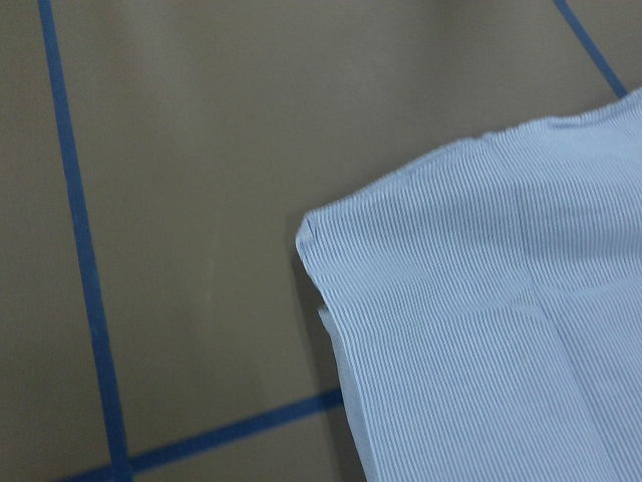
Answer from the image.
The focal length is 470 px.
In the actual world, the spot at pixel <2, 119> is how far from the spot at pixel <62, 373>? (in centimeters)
Around 19.2 centimeters, point to point.
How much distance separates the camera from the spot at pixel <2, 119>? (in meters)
About 0.333 meters.
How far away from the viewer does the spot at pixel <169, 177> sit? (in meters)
It's about 0.318 meters away.
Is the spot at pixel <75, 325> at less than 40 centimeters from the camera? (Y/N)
Y.
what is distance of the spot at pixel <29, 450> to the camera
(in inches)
I'd estimate 10.1 inches.
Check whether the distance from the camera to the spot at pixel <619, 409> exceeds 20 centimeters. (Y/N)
Y.
